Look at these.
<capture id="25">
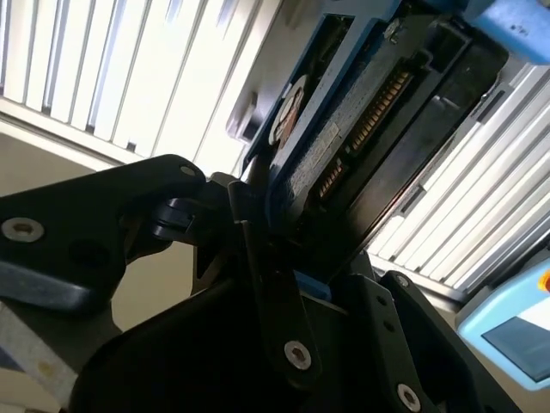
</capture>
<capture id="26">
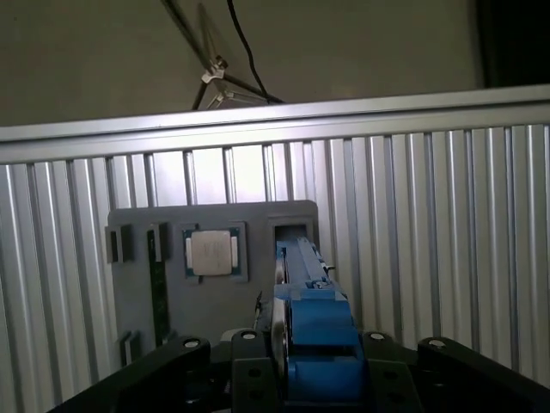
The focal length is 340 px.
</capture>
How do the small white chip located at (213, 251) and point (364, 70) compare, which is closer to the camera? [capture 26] The small white chip located at (213, 251).
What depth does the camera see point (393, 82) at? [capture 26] 1095 mm.
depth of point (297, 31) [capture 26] 1094 mm.
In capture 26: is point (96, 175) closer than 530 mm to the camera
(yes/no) Yes.
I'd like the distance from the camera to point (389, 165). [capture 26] 338 mm.
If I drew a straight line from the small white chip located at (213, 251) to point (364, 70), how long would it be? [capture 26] 985 mm.
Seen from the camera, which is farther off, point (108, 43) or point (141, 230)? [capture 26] Point (108, 43).
